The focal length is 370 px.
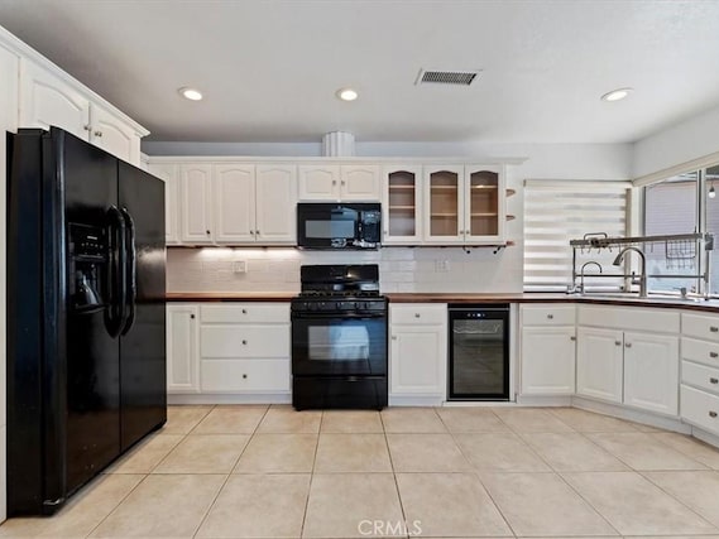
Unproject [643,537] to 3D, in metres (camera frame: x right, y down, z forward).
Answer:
(1.17, 1.10, 1.57)

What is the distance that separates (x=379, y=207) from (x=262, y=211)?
3.36 feet

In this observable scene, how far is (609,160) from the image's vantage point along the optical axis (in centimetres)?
372

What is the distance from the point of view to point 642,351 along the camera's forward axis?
104 inches

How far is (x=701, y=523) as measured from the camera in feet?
5.47

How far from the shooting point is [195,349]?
298cm

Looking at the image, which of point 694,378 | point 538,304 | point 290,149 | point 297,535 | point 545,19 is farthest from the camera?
point 290,149

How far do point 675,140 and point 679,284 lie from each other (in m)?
1.23

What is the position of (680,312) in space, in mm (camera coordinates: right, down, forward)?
(2087, 279, 2487)

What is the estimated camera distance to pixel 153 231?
2395 millimetres

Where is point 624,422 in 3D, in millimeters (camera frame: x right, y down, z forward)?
(1913, 1103, 2749)

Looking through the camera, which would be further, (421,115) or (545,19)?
(421,115)

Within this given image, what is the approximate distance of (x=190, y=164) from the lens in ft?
10.6

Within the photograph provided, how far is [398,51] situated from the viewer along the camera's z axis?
2130 millimetres

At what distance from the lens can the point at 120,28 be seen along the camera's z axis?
1898 millimetres

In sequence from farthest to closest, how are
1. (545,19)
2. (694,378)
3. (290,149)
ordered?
(290,149) > (694,378) > (545,19)

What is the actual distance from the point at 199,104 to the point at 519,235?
304 centimetres

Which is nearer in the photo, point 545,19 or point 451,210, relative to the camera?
point 545,19

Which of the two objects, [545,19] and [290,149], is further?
[290,149]

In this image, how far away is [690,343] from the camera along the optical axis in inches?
95.9

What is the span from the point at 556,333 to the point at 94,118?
11.4ft

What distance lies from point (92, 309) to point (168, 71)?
153 cm

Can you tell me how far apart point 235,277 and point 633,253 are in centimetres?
377
